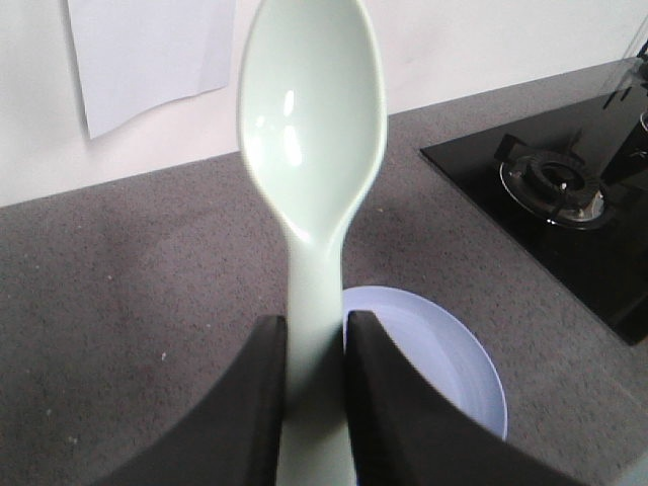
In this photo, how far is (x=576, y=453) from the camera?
49.5cm

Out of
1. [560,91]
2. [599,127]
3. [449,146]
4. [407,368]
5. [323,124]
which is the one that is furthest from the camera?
[560,91]

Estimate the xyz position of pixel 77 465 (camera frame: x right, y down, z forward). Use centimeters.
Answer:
(-19.3, 20.3, 41.6)

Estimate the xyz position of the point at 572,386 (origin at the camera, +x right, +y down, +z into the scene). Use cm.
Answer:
(28.2, 18.1, 54.8)

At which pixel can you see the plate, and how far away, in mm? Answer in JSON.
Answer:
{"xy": [435, 358], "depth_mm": 537}

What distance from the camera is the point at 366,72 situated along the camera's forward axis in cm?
13.7

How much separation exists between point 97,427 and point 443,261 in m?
0.43

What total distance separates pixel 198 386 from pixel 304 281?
40.4cm

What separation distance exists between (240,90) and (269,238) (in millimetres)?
497

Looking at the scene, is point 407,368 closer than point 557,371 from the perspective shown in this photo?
Yes

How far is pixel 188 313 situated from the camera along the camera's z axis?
0.54 m

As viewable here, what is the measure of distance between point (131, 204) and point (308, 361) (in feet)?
1.88

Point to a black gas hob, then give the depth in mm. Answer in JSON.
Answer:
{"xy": [562, 197], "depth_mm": 730}

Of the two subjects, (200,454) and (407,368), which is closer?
(200,454)

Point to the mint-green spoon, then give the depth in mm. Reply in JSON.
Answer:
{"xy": [312, 133], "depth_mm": 135}

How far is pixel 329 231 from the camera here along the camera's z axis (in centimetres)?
12.5

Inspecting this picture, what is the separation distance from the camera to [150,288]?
55.1cm

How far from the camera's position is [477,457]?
6.5cm

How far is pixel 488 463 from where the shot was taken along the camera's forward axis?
63mm

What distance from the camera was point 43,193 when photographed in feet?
2.02
